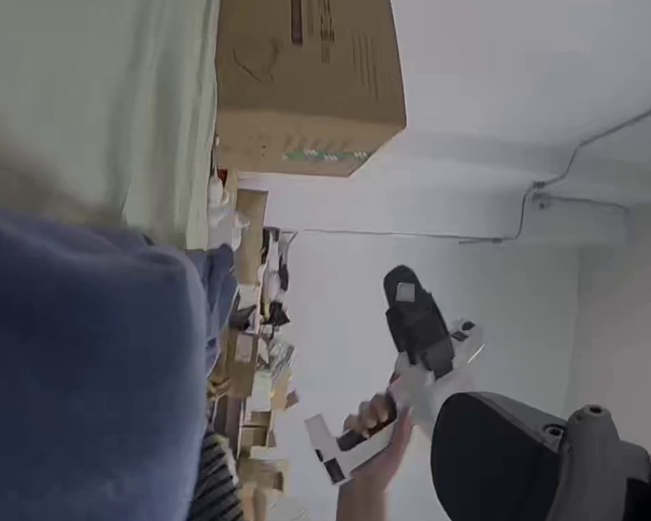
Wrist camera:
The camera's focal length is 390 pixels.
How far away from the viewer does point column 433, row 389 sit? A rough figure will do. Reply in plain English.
The distance from the camera to point column 433, row 389 is 42 cm.

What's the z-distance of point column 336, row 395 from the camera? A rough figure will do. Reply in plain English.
The range from the camera to point column 336, row 395 is 333 cm.

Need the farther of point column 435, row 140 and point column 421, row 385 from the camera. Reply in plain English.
Out of point column 435, row 140 and point column 421, row 385, the one further from the camera is point column 435, row 140.

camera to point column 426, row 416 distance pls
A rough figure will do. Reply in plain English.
The camera sees point column 426, row 416 at a depth of 41 cm.

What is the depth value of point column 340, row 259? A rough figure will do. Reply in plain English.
Relative to the camera, point column 340, row 259 sits at a depth of 357 cm.

